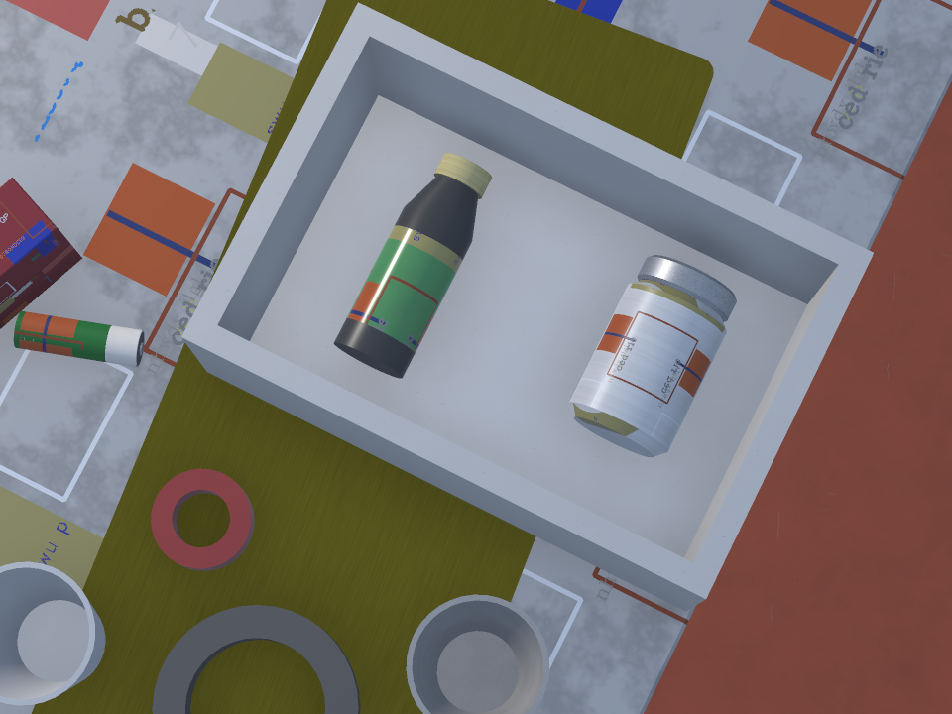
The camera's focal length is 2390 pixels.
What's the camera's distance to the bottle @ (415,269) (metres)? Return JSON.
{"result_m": 1.31}
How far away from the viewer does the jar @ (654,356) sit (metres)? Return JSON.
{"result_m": 1.29}
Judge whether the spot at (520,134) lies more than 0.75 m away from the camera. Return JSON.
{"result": true}
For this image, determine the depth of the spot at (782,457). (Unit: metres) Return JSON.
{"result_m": 2.24}
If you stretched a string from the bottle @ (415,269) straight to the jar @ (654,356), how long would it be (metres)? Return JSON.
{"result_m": 0.14}
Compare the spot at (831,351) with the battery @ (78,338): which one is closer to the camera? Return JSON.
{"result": "battery @ (78,338)"}
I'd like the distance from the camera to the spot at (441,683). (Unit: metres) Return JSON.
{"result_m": 1.32}
